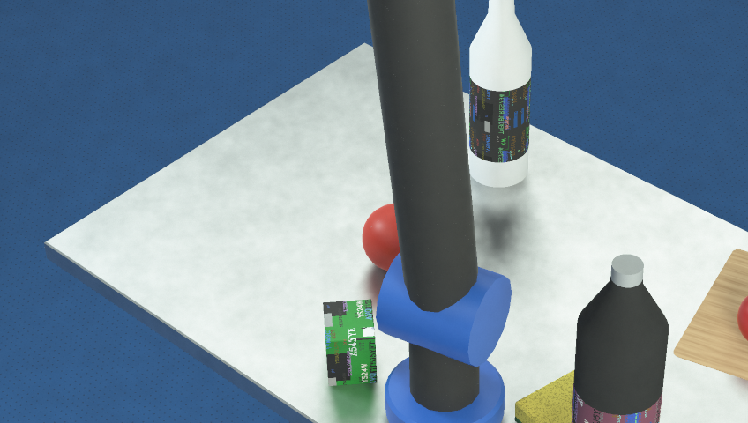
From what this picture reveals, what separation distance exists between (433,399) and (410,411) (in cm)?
3.0

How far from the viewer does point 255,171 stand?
7.517 feet

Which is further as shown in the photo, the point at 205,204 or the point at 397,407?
the point at 205,204

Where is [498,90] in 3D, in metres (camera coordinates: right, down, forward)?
(0.152, -0.148, 2.155)

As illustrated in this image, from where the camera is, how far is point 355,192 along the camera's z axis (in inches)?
88.61

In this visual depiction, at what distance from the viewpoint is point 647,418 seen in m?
1.734

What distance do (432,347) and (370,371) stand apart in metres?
0.163

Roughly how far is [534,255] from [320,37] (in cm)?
208.6

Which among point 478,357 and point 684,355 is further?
point 684,355

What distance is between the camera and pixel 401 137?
1.630 m

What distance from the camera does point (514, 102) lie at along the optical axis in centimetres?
217.0

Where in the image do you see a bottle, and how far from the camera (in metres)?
(620, 351), 1.670 metres

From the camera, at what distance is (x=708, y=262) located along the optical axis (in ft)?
6.974

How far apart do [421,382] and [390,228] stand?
257mm

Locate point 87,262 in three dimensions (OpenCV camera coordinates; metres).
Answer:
(-0.350, 0.062, 2.161)

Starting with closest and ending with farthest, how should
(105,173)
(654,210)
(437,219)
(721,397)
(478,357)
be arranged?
(437,219), (478,357), (721,397), (654,210), (105,173)

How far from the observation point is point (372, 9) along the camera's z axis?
1536 mm

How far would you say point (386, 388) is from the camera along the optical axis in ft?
6.333
